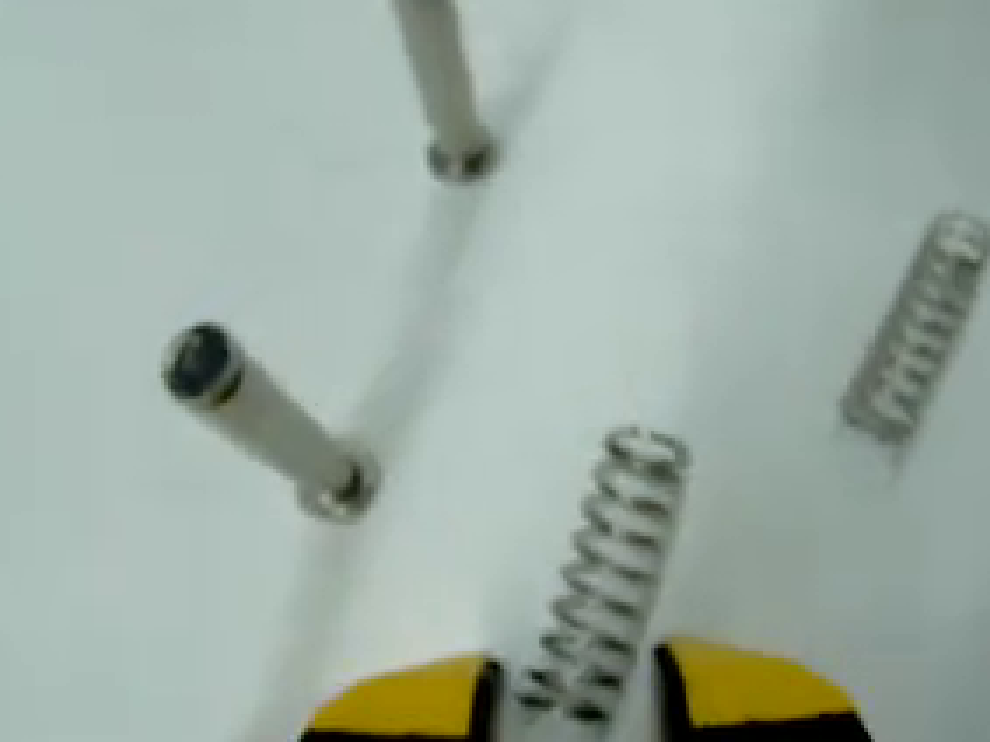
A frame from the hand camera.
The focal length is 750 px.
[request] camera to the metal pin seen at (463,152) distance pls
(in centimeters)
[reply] It's about 16.7 cm away.
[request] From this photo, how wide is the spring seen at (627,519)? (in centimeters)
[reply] Somewhere near 1.6 cm.
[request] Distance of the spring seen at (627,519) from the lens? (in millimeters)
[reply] It's roughly 132 mm from the lens.
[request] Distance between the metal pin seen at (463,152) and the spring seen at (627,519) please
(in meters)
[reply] That's roughly 0.089 m.
